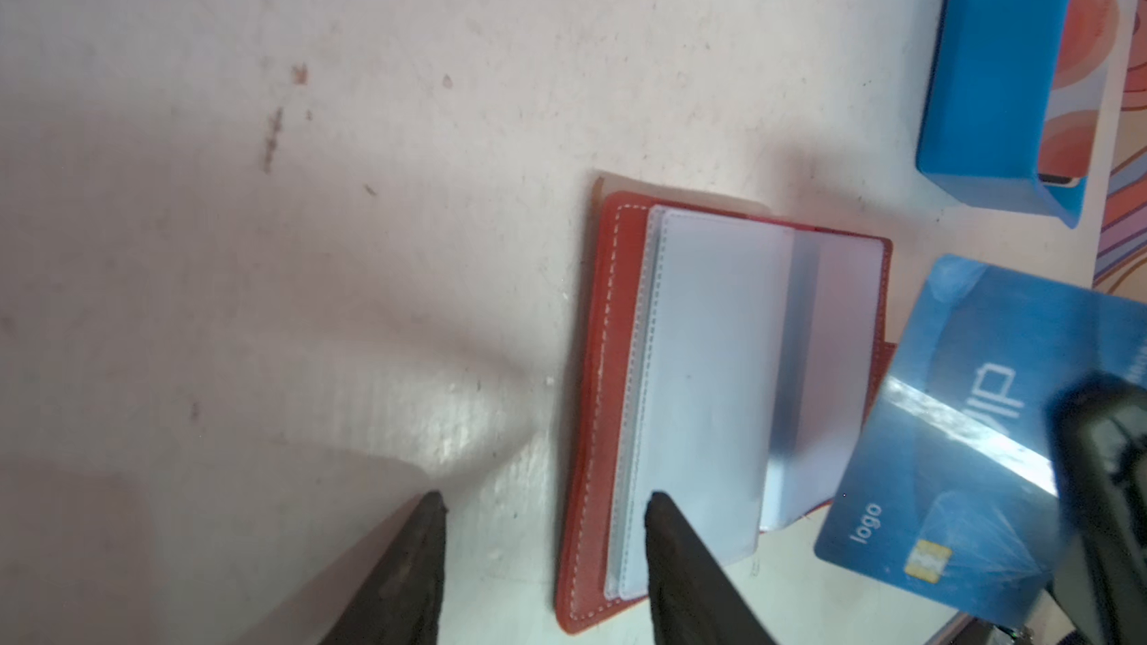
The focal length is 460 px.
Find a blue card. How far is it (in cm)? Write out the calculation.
Position in the image: (948, 522)
Opposite edges: (933, 599), (1065, 284)
Apparent span = sqrt((1065 - 933)^2 + (599 - 284)^2) = 342 px
True span ≈ 8.5 cm
Distance = focal length * true span / apparent span = 460 * 8.5 / 342 = 11.4 cm
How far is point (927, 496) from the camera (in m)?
0.123
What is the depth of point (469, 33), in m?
0.090
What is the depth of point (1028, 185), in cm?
17.8
